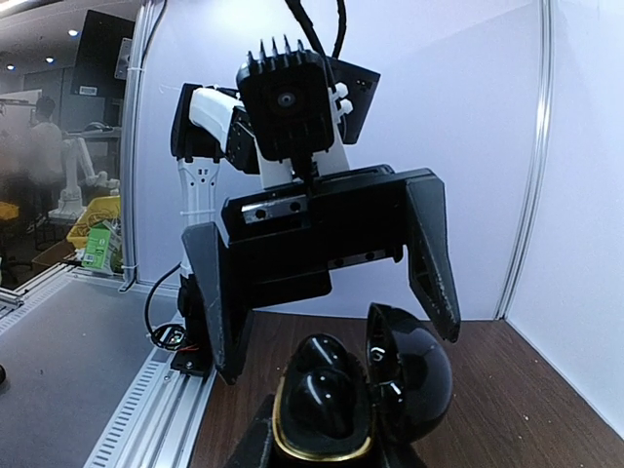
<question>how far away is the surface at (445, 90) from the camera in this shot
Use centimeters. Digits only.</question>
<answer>68.3</answer>
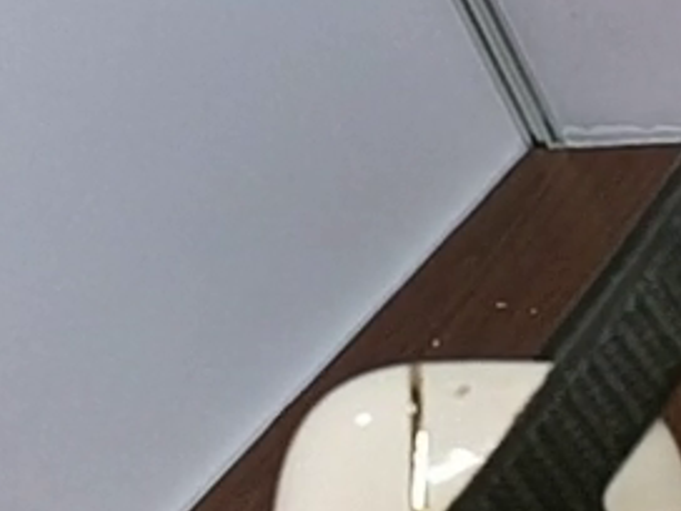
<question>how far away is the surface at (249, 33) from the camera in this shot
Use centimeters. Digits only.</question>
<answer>69.6</answer>
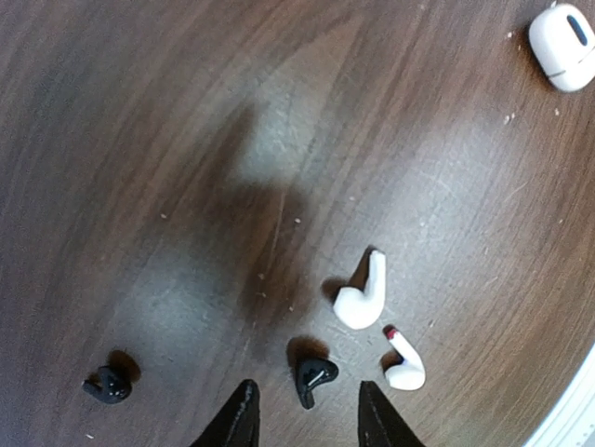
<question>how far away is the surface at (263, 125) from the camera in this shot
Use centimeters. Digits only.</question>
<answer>11.2</answer>
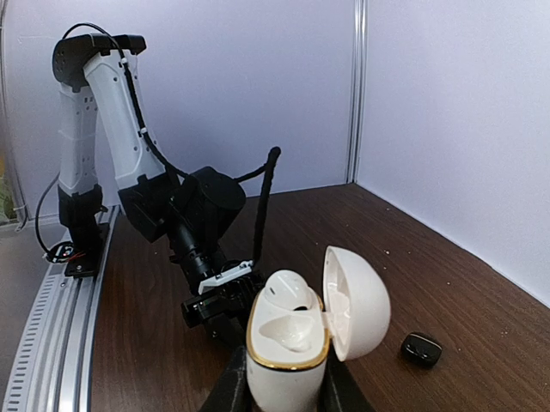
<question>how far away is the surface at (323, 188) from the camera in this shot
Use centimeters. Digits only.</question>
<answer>85.8</answer>
